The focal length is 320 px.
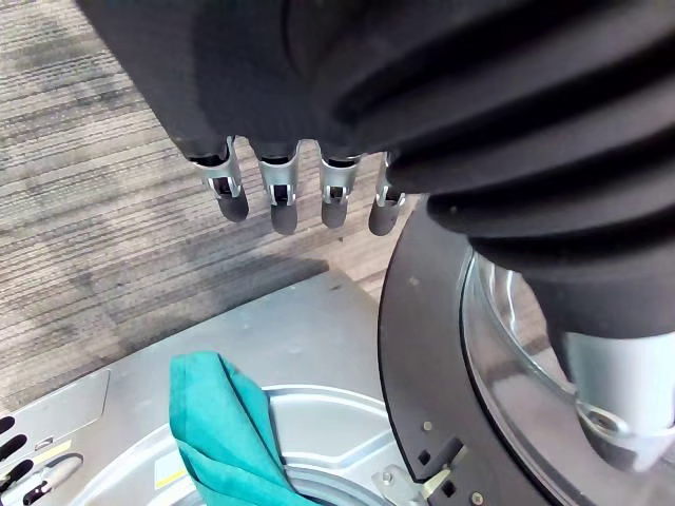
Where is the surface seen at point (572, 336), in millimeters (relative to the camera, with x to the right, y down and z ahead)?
(53, 17, 75)

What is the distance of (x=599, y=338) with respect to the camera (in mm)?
68

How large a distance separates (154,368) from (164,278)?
0.13 meters

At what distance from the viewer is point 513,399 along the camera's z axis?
22.8 cm

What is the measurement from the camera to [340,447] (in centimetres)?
29.6

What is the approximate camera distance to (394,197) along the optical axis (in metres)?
0.13

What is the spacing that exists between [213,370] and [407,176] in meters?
0.36

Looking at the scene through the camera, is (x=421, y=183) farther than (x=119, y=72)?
No

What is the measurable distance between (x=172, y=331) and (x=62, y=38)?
39.6 cm

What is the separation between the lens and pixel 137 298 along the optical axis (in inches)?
18.90

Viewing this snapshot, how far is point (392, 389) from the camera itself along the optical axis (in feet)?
0.94

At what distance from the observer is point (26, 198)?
372 millimetres

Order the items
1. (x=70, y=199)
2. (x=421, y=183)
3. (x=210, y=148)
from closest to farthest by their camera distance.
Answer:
(x=421, y=183), (x=210, y=148), (x=70, y=199)

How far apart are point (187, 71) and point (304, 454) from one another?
318 mm

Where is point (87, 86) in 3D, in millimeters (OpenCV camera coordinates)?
(-287, -194, 351)

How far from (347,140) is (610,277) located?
5.7 centimetres

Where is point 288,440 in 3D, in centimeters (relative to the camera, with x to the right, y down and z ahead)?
(-5.6, 17.2, 30.9)

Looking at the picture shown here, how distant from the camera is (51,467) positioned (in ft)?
1.10

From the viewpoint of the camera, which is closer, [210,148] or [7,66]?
[210,148]

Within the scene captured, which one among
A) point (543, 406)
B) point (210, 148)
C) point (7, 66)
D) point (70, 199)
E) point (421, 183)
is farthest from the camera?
point (70, 199)

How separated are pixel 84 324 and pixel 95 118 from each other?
28.8 cm

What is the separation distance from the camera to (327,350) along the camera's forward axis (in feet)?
1.23
